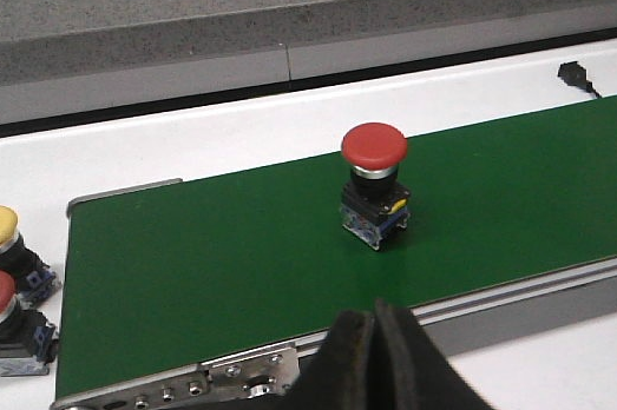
What would you say the width of the red button near (375, 146) is? (Unit: inches) Answer: 1.4
What is the distance between the camera and the red button near (375, 146)? (Unit: inches) Answer: 12.9
